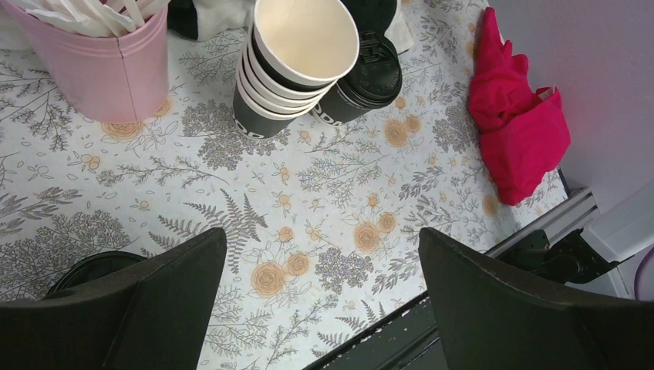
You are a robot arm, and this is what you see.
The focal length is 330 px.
**Question:** which is nearer, the flowered table seen at <324, 200> or the loose lid seen at <92, 270>
[A] the flowered table
[B] the loose lid
**Answer:** B

**Question:** Camera-to-takeout coffee seen at <362, 81> range?
[A] 36.1 cm
[B] 20.9 cm
[C] 12.1 cm
**Answer:** A

**Question:** So how far is the point at <476, 182> from the flowered table seen at <324, 200>?
[A] 18.7 cm
[B] 29.4 cm
[C] 46.2 cm
[D] 11.9 cm
**Answer:** B

**Question:** Compute the depth of the point at <576, 301> in camera coordinates.
[A] 6.2 cm
[B] 3.9 cm
[C] 2.5 cm
[D] 9.9 cm
**Answer:** A

**Question:** Let me know the depth of the point at <574, 95>.
[A] 68.4 cm
[B] 7.5 cm
[C] 15.6 cm
[D] 32.7 cm
**Answer:** A

